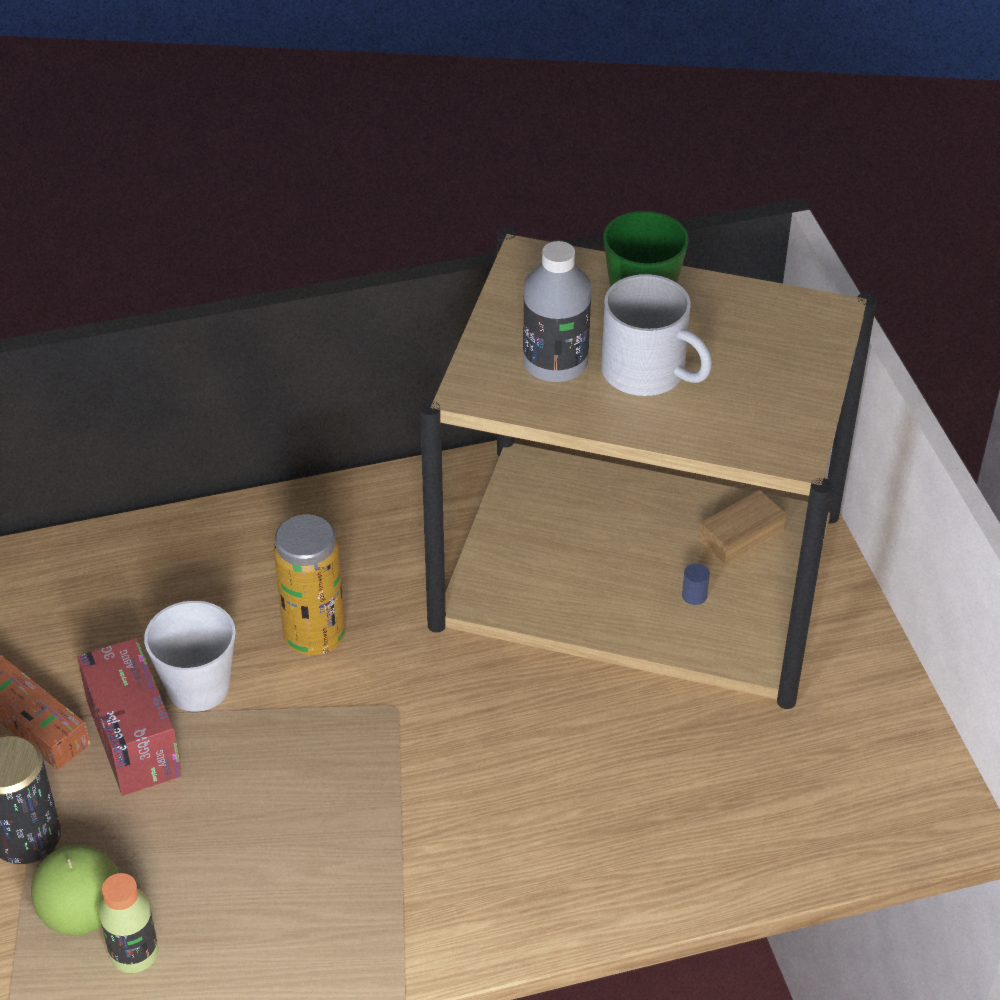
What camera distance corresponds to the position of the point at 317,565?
2.071 m

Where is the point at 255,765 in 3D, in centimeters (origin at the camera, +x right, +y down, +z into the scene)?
(-24.2, 26.2, 206.9)

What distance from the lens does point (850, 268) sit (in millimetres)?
3941

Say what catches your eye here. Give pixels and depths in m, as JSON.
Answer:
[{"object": "cylinder", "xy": [695, 584], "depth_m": 2.173}, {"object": "block", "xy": [742, 526], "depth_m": 2.236}]

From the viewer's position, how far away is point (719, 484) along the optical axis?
2.318 m

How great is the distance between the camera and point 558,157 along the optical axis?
13.699 ft

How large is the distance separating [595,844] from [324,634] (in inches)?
14.13

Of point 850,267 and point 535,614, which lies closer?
point 535,614

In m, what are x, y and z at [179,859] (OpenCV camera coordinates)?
(-0.305, 0.342, 1.993)

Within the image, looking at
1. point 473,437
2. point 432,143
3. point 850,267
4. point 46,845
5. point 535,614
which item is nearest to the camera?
point 46,845

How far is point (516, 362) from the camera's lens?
79.26 inches

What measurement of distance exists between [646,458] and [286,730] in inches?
18.51

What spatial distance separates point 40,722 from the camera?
2058 mm

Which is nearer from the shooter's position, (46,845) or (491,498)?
(46,845)

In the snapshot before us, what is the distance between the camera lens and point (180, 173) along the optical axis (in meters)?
4.136

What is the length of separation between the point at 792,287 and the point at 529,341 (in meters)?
0.295

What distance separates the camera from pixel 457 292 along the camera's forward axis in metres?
2.226

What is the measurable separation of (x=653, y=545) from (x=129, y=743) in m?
0.609
